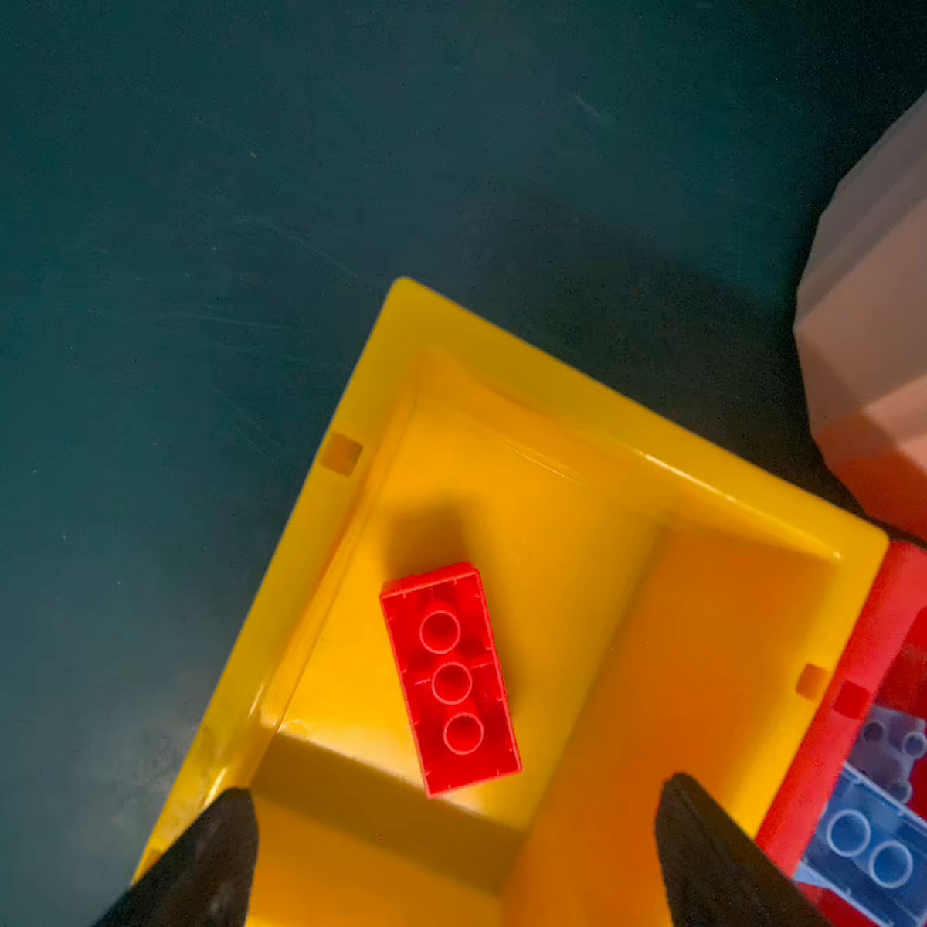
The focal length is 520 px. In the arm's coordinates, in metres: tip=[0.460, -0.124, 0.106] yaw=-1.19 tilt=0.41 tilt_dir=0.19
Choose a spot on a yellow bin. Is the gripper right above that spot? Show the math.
Yellow bin: pixel (676, 581)
Going straight down, the gripper lands at: (425, 668)
Offset right in the picture: about 0.081 m
Offset up in the picture: about 0.022 m
Picture right, in the arm's axes = (cos(yaw), sin(yaw)) = (cos(-1.19), sin(-1.19)) = (0.372, -0.928)
Picture up, in the arm's axes = (-sin(yaw), cos(yaw)) = (0.928, 0.372)
Move = offset right * picture right + offset up * picture up = 0.081 * (0.372, -0.928) + 0.022 * (0.928, 0.372) = (0.051, -0.067) m
Target = tip + move = (0.460, -0.124) + (0.051, -0.067) = (0.511, -0.191) m
Length of the move = sqrt(0.051^2 + (-0.067)^2) = 0.084 m
Lined up (within 0.02 m)? 0.084 >= 0.02, so no
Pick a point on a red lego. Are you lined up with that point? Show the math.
Red lego: pixel (434, 606)
Going straight down, the gripper lands at: (425, 668)
Offset right in the picture: about 0.004 m
Offset up in the picture: about 0.017 m
Picture right, in the arm's axes = (cos(yaw), sin(yaw)) = (cos(-1.19), sin(-1.19)) = (0.372, -0.928)
Picture up, in the arm's axes = (-sin(yaw), cos(yaw)) = (0.928, 0.372)
Move = offset right * picture right + offset up * picture up = 0.004 * (0.372, -0.928) + 0.017 * (0.928, 0.372) = (0.017, 0.003) m
Target = tip + move = (0.460, -0.124) + (0.017, 0.003) = (0.477, -0.121) m
Length of the move = sqrt(0.017^2 + 0.003^2) = 0.017 m
Lined up (within 0.02 m)? 0.017 < 0.02, so yes
